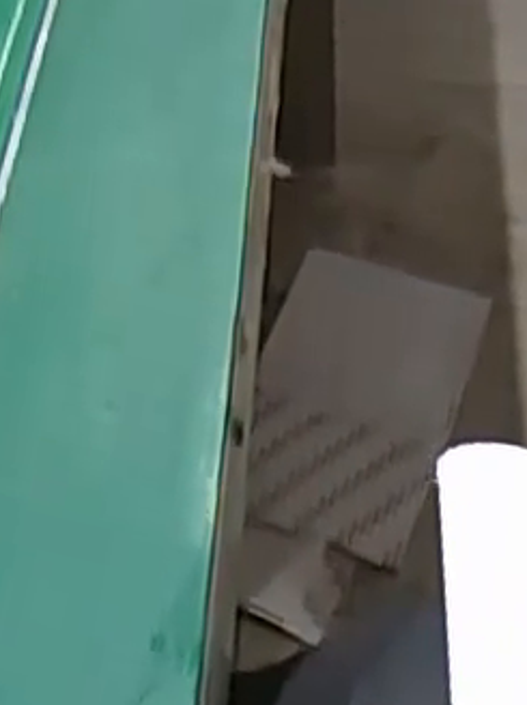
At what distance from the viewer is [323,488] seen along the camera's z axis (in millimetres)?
1079

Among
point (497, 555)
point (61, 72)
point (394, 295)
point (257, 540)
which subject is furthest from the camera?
point (394, 295)

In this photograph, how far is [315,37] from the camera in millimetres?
1125

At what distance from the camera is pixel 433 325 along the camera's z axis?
1158 mm

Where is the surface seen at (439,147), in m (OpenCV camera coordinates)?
(0.170, -0.198, 1.277)

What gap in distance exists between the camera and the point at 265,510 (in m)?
1.065

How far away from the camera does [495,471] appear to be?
0.710 feet

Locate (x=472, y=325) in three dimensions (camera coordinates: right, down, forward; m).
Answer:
(0.180, -0.024, 1.160)

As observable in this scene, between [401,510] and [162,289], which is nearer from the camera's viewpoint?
[162,289]

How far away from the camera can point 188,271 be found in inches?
10.31

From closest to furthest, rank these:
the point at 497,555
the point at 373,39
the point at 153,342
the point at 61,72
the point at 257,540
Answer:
1. the point at 497,555
2. the point at 153,342
3. the point at 61,72
4. the point at 257,540
5. the point at 373,39

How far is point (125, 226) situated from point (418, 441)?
0.896 metres

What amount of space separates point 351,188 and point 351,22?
0.264 meters

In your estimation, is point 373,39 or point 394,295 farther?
point 373,39

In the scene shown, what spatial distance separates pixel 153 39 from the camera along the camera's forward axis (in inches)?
12.00

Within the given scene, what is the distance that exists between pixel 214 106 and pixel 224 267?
0.046m

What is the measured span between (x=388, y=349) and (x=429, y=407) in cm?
6.0

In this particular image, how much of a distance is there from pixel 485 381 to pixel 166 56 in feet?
3.294

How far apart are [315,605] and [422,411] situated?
0.673 feet

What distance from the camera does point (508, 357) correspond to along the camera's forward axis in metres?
1.269

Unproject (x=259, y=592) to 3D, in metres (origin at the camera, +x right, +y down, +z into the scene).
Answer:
(-0.003, 0.179, 1.031)

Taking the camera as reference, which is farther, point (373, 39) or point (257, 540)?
point (373, 39)

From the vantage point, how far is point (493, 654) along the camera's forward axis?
20.0cm
